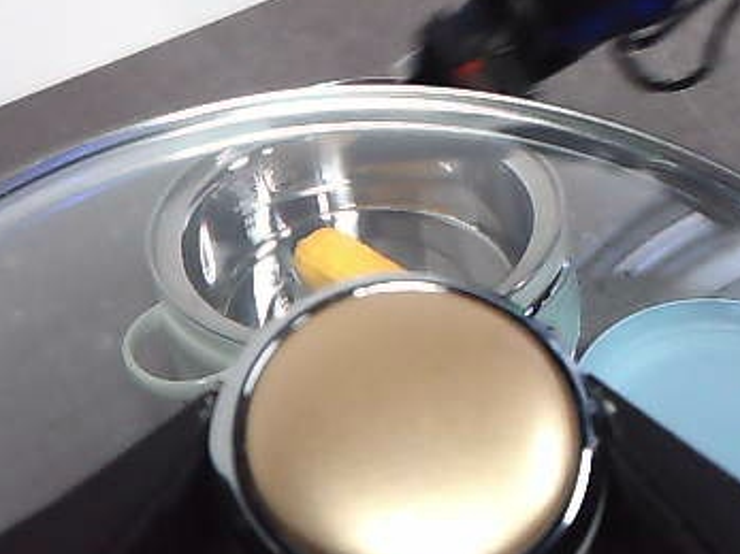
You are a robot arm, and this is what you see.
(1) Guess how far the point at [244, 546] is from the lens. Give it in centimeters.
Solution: 9.5cm.
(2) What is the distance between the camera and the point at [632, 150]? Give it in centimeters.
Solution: 19.5cm.
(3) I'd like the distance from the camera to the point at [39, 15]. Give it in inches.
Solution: 35.4in.
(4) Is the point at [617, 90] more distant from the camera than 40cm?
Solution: Yes.
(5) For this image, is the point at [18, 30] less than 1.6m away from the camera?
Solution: Yes.
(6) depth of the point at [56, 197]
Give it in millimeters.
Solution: 189mm.
